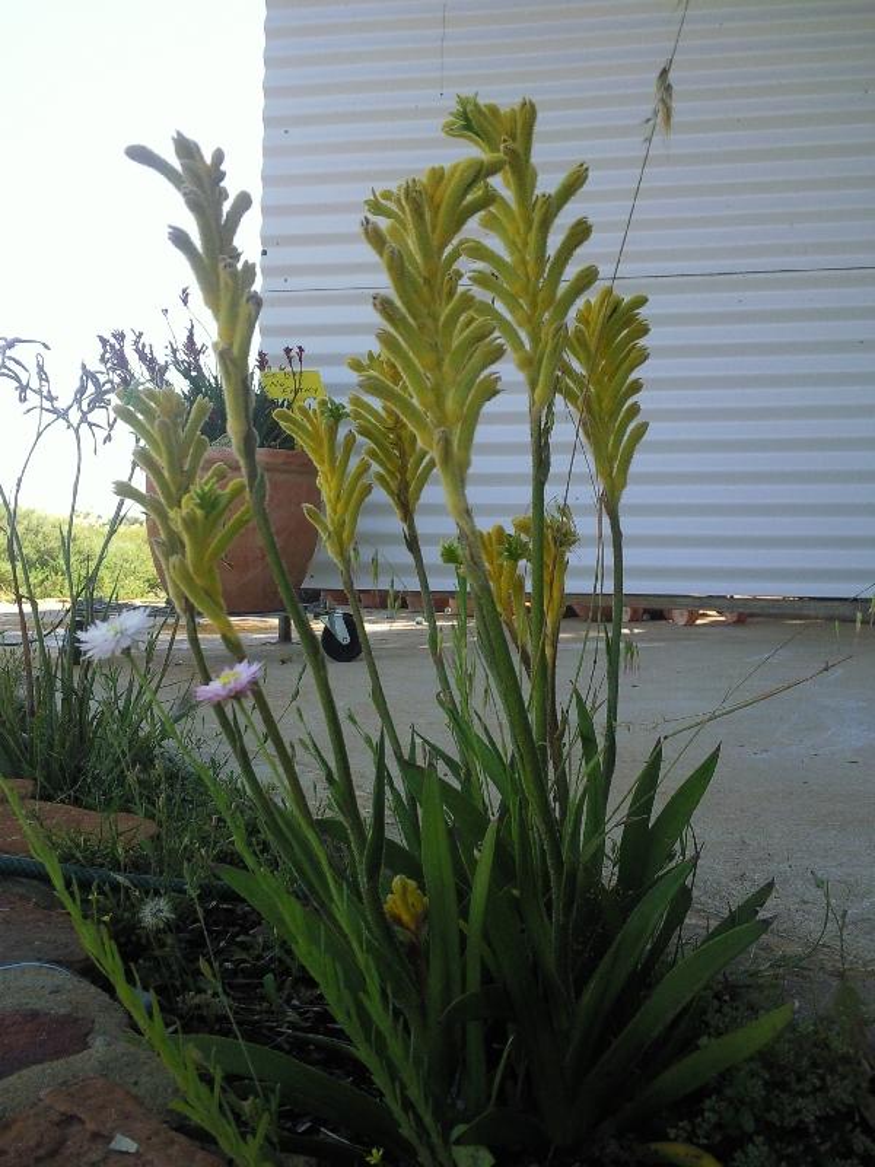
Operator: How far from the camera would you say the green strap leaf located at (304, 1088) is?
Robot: 132.7 centimeters
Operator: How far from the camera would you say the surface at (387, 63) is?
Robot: 572.7 centimeters
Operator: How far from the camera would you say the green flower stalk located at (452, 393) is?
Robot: 122.3 centimeters
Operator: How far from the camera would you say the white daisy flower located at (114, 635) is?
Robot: 123.2 centimeters
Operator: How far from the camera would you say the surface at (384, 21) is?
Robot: 571.6 centimeters
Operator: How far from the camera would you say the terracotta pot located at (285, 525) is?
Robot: 484.8 centimeters
